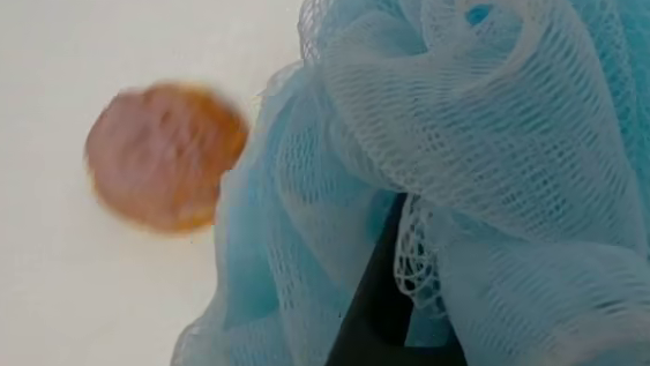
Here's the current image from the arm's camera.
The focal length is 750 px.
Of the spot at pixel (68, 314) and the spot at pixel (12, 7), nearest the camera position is the spot at pixel (68, 314).
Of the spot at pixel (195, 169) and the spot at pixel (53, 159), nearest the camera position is the spot at pixel (195, 169).
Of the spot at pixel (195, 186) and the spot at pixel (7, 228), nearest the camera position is the spot at pixel (195, 186).
